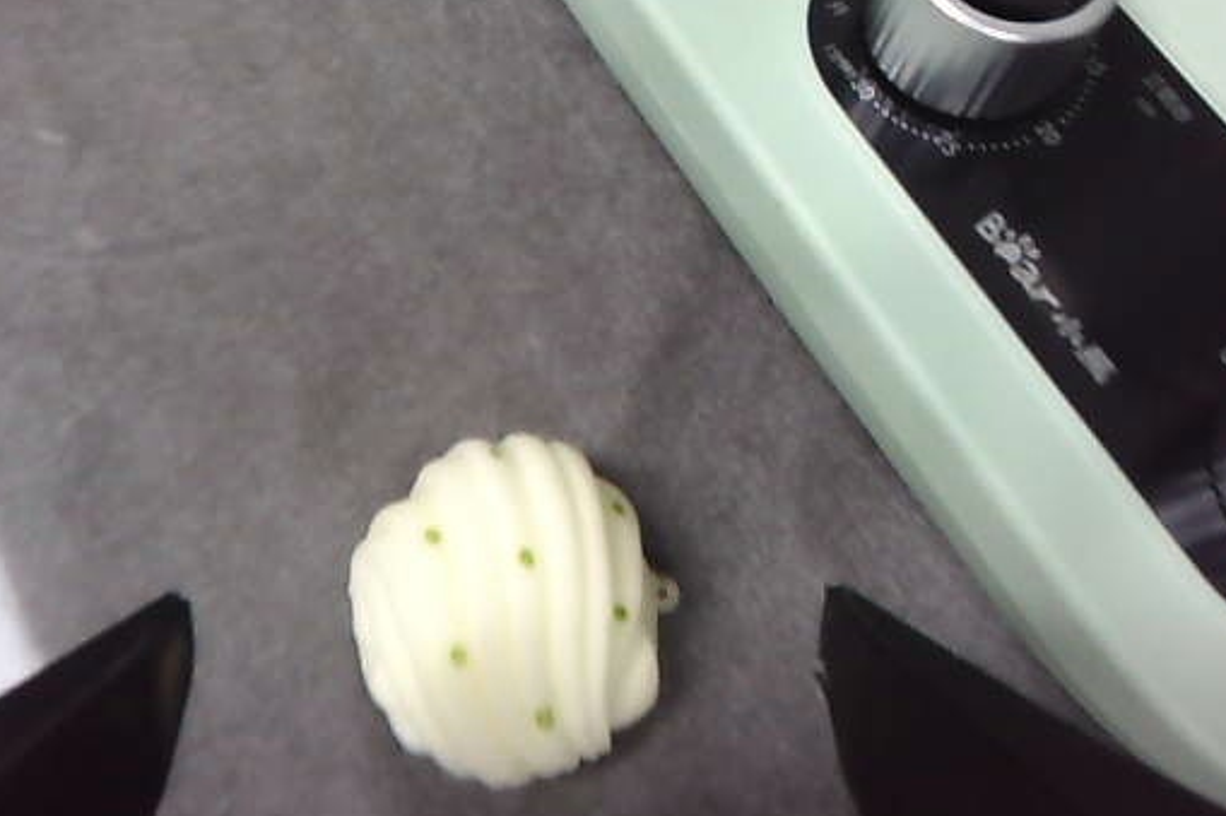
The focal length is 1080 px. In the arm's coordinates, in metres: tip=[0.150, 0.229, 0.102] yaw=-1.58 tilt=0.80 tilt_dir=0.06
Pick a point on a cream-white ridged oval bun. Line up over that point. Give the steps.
Cream-white ridged oval bun: at (509, 610)
Spot straight below the gripper: (528, 682)
Error right in the image ≈ -0.003 m
Error up in the image ≈ 0.010 m
Image right, in the arm's axes = (cos(yaw), sin(yaw)) = (cos(-1.58), sin(-1.58)) = (-0.009, -1.000)
Image up, in the arm's axes = (-sin(yaw), cos(yaw)) = (1.000, -0.009)
Move = error right * image right + error up * image up = -0.003 * (-0.009, -1.000) + 0.010 * (1.000, -0.009) = (0.010, 0.003) m
New position = tip + move = (0.150, 0.229) + (0.010, 0.003) = (0.160, 0.232) m
Distance to move = sqrt(0.010^2 + 0.003^2) = 0.010 m
Lined up before moving (within 0.02 m)? 0.010 < 0.02, so yes
